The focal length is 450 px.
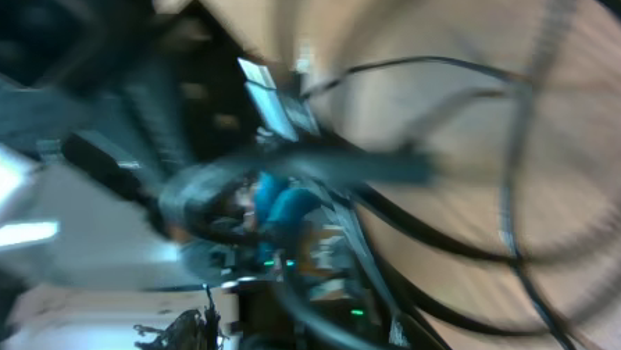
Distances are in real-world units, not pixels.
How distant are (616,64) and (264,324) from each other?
14.38 inches

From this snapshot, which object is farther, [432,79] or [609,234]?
[432,79]

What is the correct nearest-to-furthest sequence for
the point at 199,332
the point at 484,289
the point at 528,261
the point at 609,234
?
the point at 199,332, the point at 609,234, the point at 528,261, the point at 484,289

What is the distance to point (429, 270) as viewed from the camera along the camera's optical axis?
0.353 metres

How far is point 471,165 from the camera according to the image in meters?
0.285

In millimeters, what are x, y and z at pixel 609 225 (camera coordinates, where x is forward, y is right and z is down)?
(187, 124, 21)

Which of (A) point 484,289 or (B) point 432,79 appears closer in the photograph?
(A) point 484,289

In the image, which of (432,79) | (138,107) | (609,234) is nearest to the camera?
(138,107)

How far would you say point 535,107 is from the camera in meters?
0.224

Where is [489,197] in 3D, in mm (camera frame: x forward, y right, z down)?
(269, 106, 14)

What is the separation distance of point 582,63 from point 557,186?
0.057 meters

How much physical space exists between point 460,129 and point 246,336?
0.928 ft

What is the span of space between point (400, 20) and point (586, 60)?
0.203 meters

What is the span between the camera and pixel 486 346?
0.924ft

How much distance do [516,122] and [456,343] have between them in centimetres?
16.9

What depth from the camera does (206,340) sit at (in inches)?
3.20

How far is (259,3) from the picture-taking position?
85.1 centimetres

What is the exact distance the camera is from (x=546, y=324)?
8.97 inches

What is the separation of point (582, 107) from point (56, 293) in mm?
437

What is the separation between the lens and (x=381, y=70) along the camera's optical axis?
0.427m

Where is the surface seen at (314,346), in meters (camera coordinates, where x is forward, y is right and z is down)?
(0.456, 0.004, 0.173)

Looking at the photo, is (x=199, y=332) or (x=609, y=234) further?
(x=609, y=234)

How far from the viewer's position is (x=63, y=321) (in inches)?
15.55
